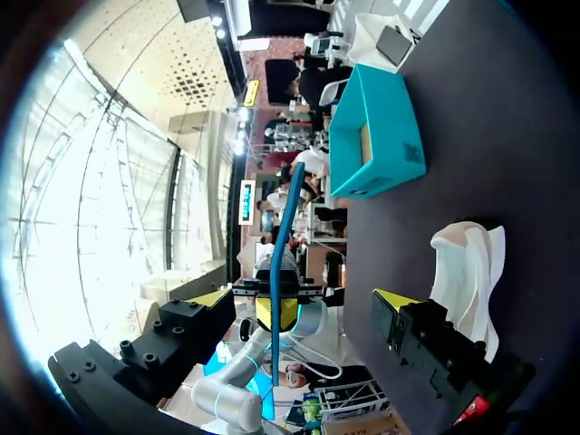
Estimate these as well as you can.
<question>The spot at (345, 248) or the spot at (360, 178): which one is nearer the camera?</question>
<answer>Looks like the spot at (360, 178).</answer>
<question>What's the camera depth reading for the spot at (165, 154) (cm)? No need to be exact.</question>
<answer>About 466 cm from the camera.</answer>
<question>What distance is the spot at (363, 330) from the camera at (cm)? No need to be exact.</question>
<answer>63 cm, roughly.</answer>
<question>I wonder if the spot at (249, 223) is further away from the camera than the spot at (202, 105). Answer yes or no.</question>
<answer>Yes</answer>
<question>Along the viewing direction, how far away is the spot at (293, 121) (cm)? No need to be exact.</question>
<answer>Depth: 464 cm.</answer>
